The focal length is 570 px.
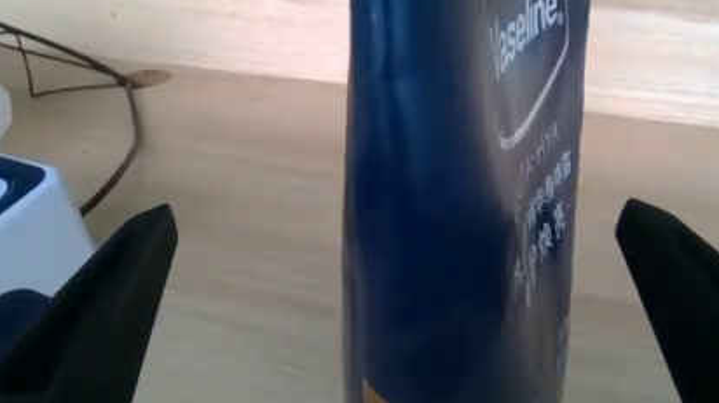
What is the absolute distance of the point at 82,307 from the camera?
88 millimetres

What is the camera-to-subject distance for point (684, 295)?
0.10 metres

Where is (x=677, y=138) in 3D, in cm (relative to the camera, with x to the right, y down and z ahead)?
(20.9, -4.1, 37.7)

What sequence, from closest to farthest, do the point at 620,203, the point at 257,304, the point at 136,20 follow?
the point at 257,304 → the point at 620,203 → the point at 136,20

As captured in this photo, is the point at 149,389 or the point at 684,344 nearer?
the point at 684,344

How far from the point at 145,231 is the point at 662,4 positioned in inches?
14.00

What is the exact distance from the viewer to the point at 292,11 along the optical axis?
1.563 feet

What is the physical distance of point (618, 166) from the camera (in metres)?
0.35

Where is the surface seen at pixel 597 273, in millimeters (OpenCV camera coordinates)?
(117, 36, 279)

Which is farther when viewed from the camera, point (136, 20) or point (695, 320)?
point (136, 20)

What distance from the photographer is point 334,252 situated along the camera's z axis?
305 millimetres

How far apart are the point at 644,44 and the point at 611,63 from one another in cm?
2.2

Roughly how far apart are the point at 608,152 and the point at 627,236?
0.28 metres

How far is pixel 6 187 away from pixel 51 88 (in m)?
0.32

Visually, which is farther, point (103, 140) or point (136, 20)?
point (136, 20)

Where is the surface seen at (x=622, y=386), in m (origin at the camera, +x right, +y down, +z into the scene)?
(0.106, 0.074, 0.224)

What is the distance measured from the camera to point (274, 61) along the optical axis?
508 millimetres

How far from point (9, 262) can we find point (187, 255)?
0.09m

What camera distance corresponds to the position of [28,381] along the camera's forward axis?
0.253 ft

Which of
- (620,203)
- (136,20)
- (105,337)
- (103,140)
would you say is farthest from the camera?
(136,20)

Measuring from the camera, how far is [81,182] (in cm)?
38.2

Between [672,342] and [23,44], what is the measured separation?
627 millimetres

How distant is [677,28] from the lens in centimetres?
35.8
